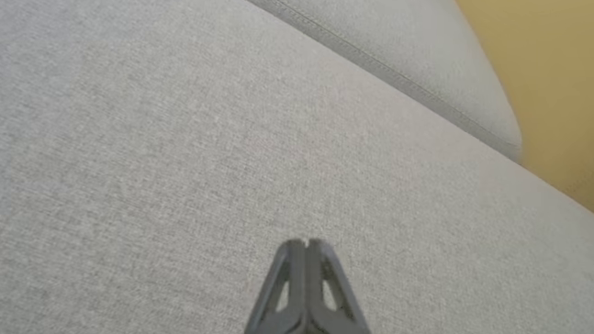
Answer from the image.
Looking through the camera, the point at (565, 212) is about 453 millimeters away.
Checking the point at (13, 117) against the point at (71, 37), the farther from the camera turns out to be the point at (71, 37).
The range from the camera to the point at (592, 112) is 690 millimeters.
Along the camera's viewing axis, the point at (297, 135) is 280 millimeters out.
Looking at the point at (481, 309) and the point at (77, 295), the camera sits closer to the point at (77, 295).
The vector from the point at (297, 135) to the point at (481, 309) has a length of 152 millimeters.
